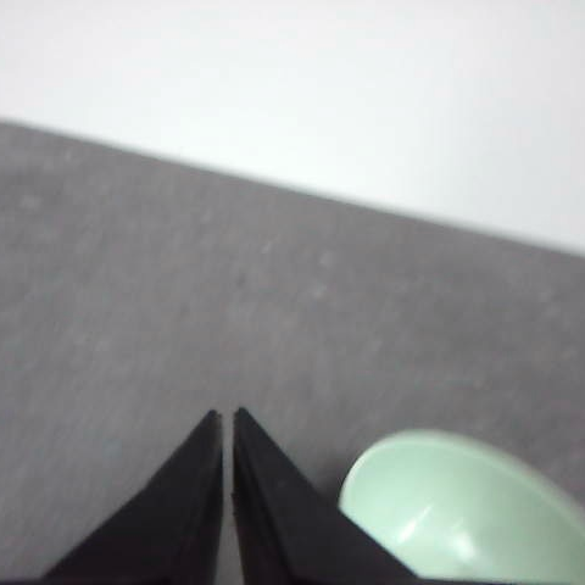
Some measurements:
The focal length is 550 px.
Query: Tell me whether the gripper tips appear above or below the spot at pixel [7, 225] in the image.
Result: below
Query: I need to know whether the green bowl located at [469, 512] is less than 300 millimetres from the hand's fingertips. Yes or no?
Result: yes
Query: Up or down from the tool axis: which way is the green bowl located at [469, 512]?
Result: down
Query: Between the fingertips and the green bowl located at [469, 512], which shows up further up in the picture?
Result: the fingertips
